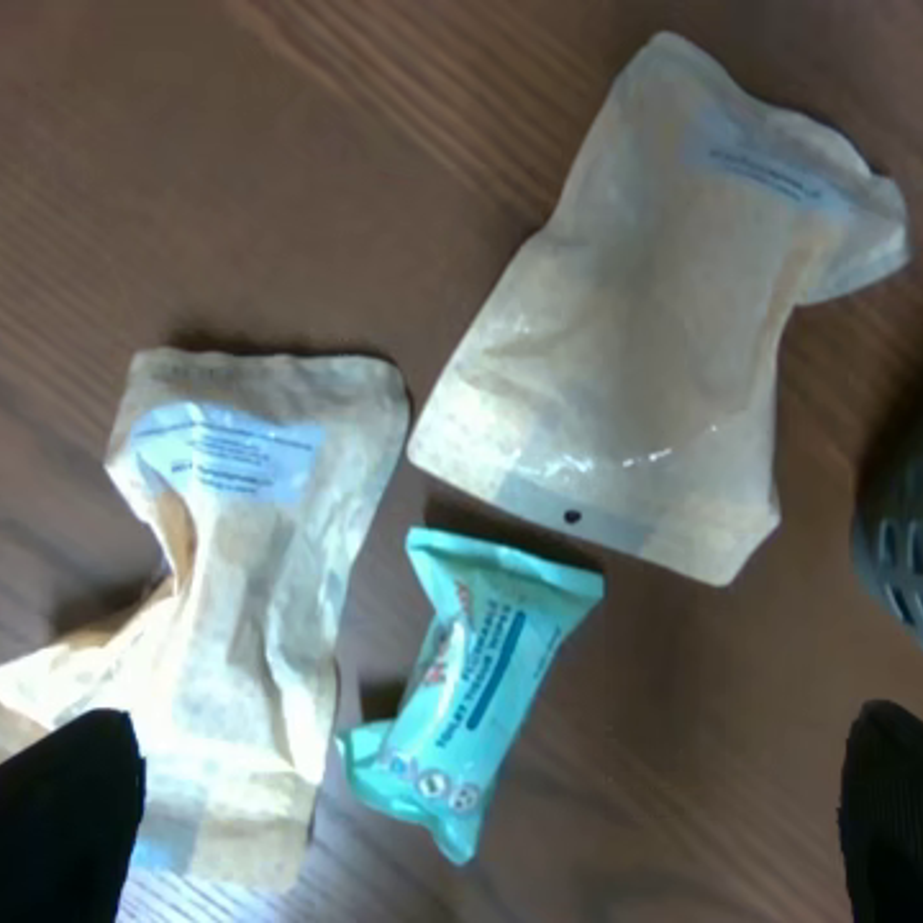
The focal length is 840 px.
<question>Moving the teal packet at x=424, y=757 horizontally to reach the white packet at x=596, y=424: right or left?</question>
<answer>Right</answer>
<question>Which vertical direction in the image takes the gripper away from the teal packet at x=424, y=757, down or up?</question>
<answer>Up</answer>
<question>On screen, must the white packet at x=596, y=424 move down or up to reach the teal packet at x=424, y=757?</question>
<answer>Down</answer>
